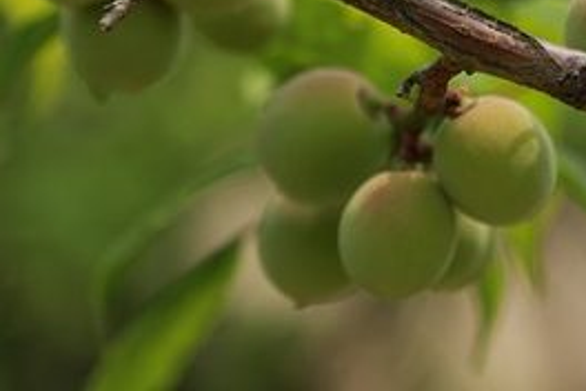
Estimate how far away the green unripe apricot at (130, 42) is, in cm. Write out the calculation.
Edges: (63, 34), (182, 34)
Actual size ≈ 2.4 cm
Apparent size = 182 − 63 = 119 px
Focal length ≈ 6700 px
Depth = focal length × actual size / apparent size = 6700 × 2.4 / 119 = 135.1 cm
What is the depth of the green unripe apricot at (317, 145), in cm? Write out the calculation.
Edges: (324, 67), (324, 205)
Actual size ≈ 2.8 cm
Apparent size = 205 − 67 = 138 px
Depth = focal length × actual size / apparent size = 6700 × 2.8 / 138 = 135.9 cm
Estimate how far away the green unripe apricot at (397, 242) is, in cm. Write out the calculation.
Edges: (397, 170), (397, 299)
Actual size ≈ 2.5 cm
Apparent size = 299 − 170 = 129 px
Depth = focal length × actual size / apparent size = 6700 × 2.5 / 129 = 129.8 cm
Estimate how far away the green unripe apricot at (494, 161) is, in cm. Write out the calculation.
Edges: (494, 95), (494, 226)
Actual size ≈ 2.5 cm
Apparent size = 226 − 95 = 131 px
Depth = focal length × actual size / apparent size = 6700 × 2.5 / 131 = 127.9 cm
